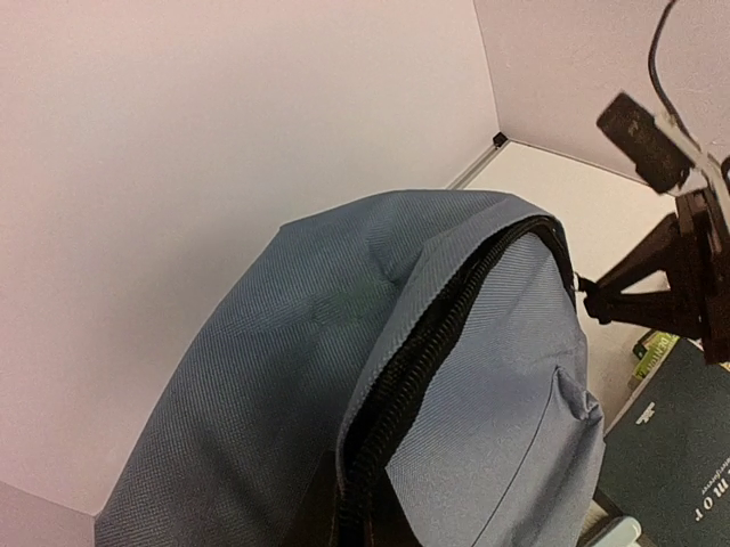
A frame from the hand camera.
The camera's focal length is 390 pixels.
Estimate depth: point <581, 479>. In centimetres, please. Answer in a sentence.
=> From the lens, point <581, 479> is about 19.6 centimetres away.
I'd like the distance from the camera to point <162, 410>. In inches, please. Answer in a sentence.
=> The z-distance from the camera to point <162, 410> is 4.5 inches.
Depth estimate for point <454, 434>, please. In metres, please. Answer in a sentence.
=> Point <454, 434> appears at a camera distance of 0.161 metres.
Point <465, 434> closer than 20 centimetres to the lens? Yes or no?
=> yes
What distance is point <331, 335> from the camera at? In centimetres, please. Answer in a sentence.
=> From where the picture was taken, point <331, 335> is about 12.9 centimetres away.
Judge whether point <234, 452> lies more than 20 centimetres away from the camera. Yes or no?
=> no
